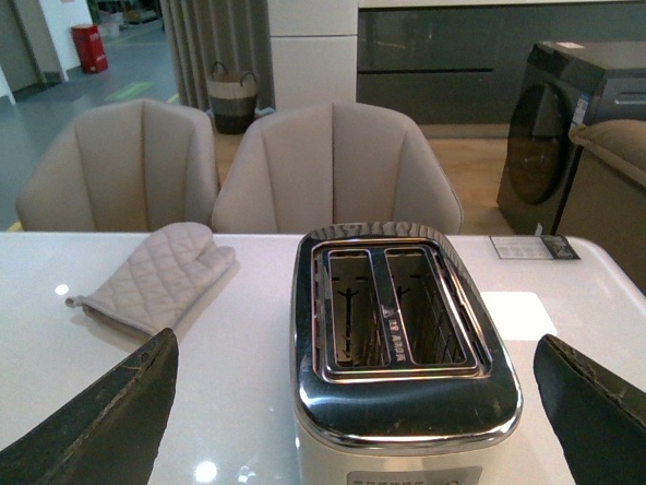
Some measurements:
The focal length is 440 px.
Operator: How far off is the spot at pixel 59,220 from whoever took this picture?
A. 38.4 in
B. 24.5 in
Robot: A.
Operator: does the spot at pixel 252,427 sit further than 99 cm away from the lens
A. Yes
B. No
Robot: B.
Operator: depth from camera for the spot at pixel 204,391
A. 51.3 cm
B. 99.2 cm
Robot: A.
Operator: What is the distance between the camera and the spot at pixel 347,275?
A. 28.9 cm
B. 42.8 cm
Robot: B.
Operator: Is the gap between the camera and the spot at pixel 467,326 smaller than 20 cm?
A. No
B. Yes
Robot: A.
